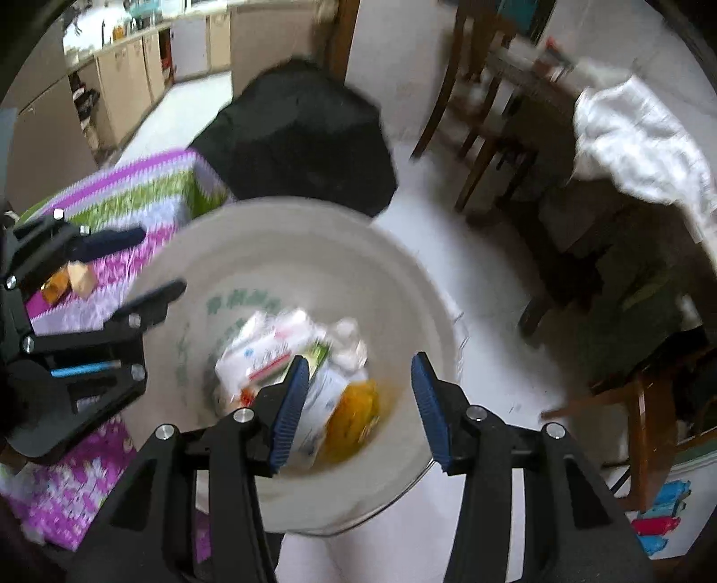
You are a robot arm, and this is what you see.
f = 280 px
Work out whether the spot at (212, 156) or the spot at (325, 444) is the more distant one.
spot at (212, 156)
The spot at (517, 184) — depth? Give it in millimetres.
1126
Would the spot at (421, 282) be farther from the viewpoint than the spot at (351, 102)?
no
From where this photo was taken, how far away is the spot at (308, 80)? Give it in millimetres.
914
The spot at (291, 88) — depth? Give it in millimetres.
887
